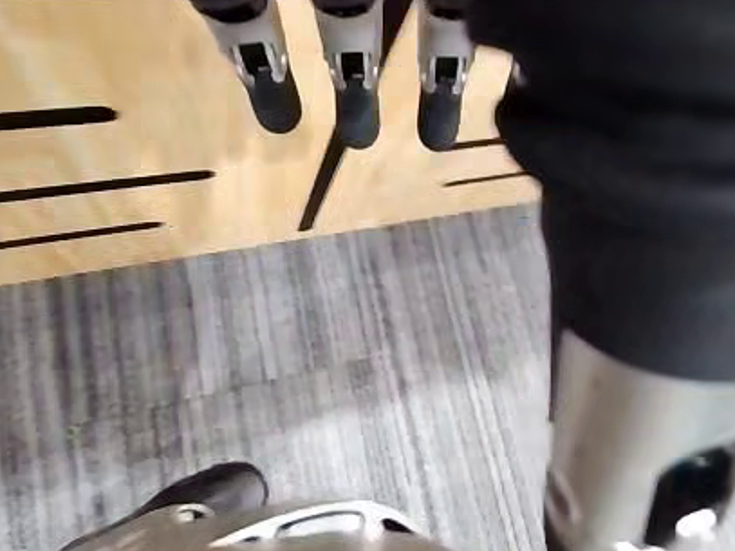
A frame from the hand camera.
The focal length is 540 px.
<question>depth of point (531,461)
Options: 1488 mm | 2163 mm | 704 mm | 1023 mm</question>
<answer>704 mm</answer>
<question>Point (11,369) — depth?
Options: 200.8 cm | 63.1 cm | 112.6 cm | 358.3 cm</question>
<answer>63.1 cm</answer>
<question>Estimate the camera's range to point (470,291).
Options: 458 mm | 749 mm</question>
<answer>749 mm</answer>
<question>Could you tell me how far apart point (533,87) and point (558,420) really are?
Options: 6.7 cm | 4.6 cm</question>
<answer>6.7 cm</answer>
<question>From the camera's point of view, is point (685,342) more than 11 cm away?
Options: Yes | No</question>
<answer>No</answer>
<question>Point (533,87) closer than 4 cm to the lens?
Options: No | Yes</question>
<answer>No</answer>
